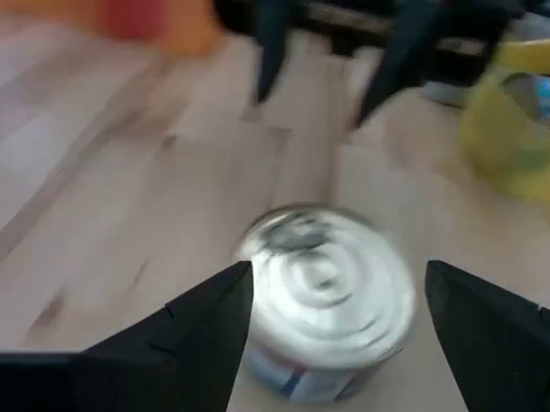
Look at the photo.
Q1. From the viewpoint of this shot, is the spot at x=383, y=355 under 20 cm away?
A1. Yep

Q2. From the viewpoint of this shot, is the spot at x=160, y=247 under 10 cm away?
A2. Nope

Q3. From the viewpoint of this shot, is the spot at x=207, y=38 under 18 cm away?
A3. Nope

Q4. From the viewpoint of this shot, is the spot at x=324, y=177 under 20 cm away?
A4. Nope

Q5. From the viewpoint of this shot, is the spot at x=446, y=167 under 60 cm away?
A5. Yep

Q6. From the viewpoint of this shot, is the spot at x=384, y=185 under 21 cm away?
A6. Nope

